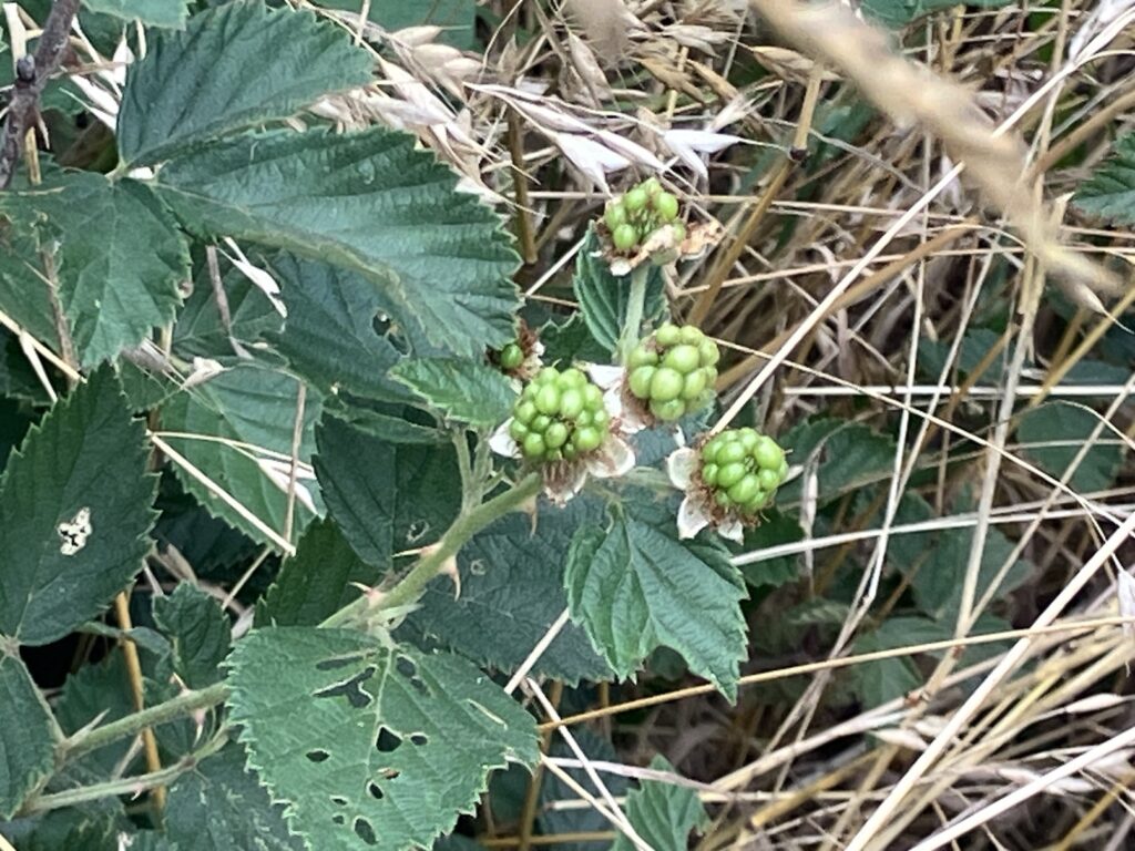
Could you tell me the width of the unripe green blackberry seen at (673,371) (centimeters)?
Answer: 1.1 cm
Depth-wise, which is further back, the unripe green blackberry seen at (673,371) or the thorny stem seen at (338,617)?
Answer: the thorny stem
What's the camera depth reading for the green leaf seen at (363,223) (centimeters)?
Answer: 27.5 cm
